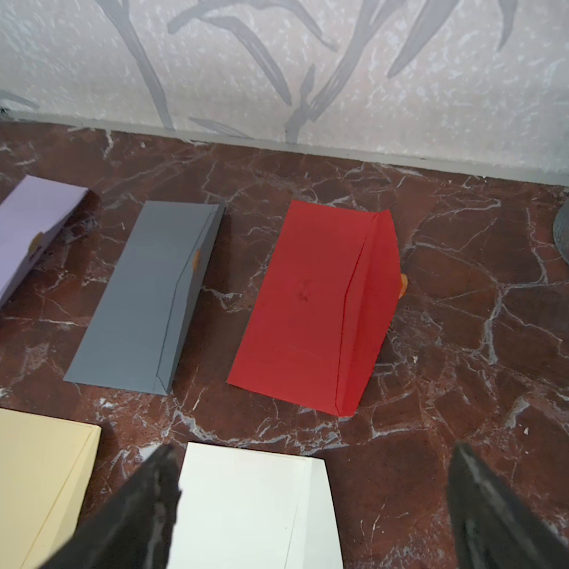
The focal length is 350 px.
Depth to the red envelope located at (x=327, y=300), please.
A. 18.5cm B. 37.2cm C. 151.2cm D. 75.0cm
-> B. 37.2cm
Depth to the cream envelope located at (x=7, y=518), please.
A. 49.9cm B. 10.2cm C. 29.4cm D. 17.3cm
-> C. 29.4cm
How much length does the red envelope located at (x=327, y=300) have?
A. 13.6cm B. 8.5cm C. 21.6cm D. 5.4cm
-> C. 21.6cm
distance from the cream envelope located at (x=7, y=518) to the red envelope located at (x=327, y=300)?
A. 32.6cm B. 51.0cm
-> A. 32.6cm
